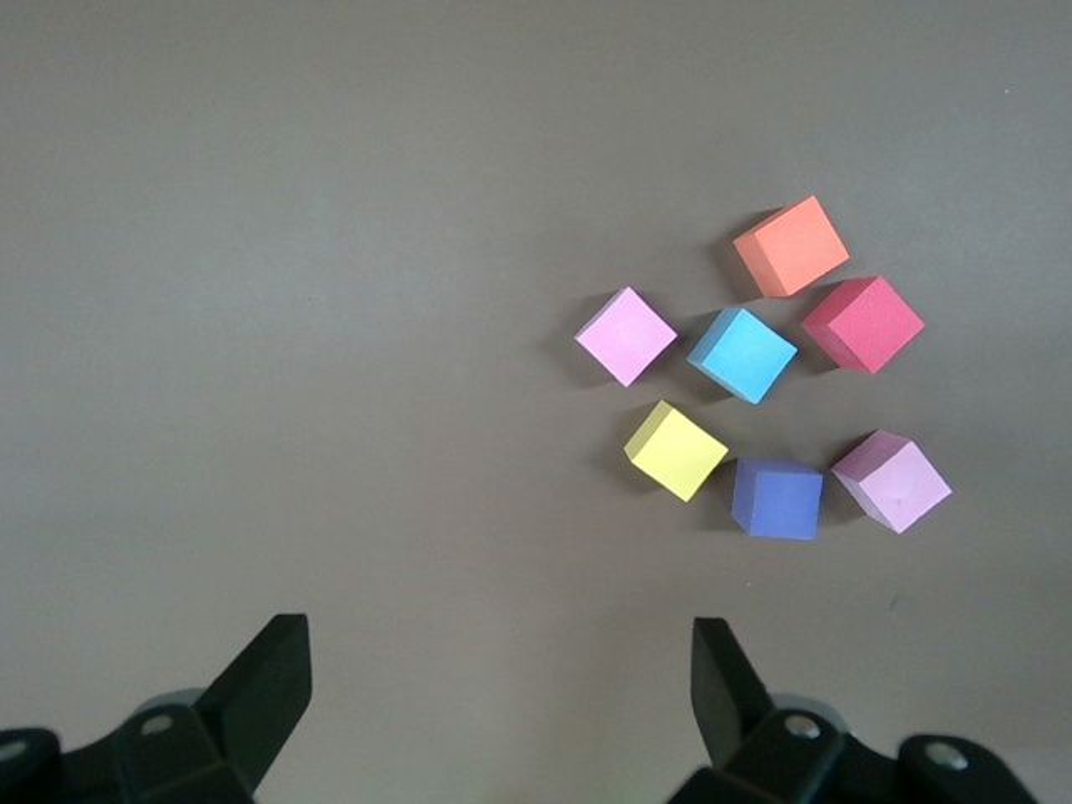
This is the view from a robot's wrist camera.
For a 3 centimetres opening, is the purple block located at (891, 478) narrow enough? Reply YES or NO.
NO.
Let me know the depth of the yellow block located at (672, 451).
57.1 centimetres.
